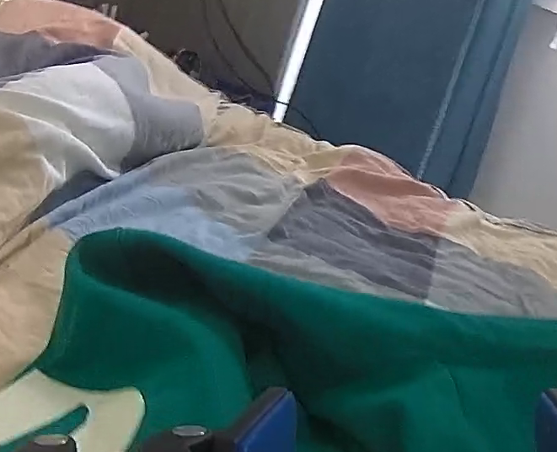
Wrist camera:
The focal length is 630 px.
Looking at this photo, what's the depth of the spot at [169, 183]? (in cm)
75.6 cm.
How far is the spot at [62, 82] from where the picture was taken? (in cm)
63.5 cm.
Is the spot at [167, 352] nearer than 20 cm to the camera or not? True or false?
False.
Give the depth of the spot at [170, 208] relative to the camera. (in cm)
71.8 cm.
